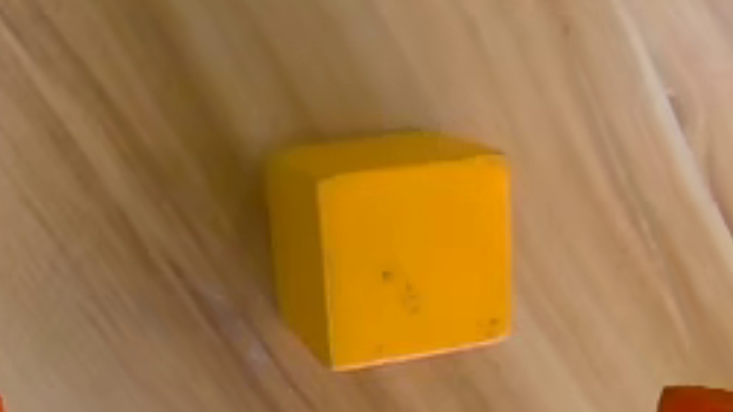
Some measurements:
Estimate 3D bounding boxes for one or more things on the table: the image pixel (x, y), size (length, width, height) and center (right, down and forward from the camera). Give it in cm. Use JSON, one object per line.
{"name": "yellow cube", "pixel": [392, 246], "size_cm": [4.2, 4.2, 3.9], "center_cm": [0.1, 0.7, 24.7]}

